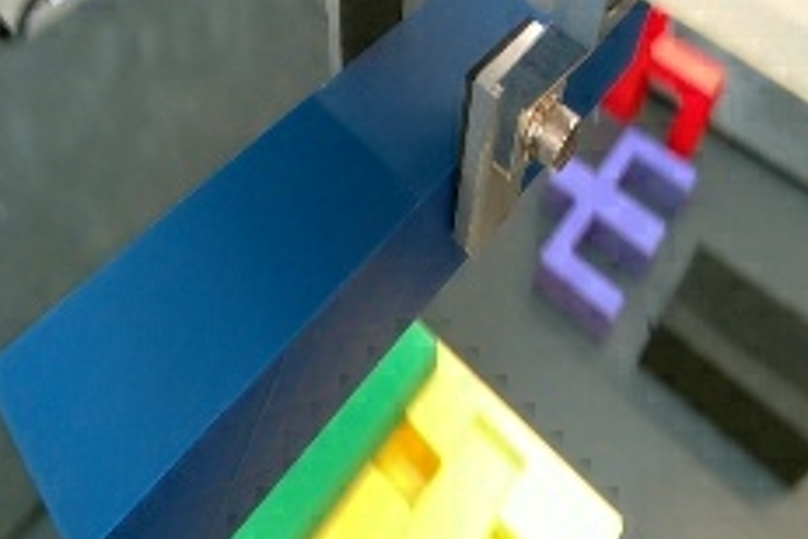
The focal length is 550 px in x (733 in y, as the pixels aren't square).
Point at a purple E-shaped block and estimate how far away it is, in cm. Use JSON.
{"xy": [603, 211], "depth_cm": 46.3}
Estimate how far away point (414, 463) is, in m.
0.365
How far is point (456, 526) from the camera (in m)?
0.331
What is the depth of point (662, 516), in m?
0.375
